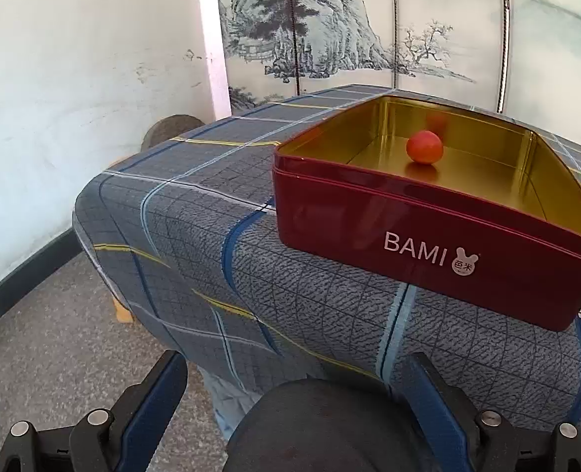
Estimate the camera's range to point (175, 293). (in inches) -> 12.2 inches.
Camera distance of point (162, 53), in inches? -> 52.2 inches.
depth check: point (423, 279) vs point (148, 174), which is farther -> Point (148, 174).
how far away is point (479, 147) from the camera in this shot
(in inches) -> 10.9 inches.
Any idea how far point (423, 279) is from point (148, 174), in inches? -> 10.3 inches.
